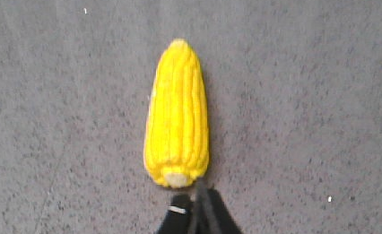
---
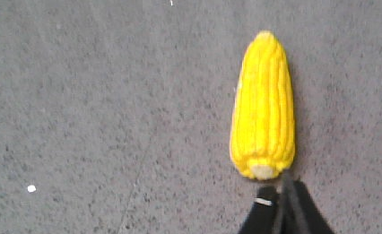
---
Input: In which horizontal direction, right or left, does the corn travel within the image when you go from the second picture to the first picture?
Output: left
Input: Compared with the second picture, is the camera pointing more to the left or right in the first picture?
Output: right
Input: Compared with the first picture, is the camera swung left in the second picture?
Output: yes
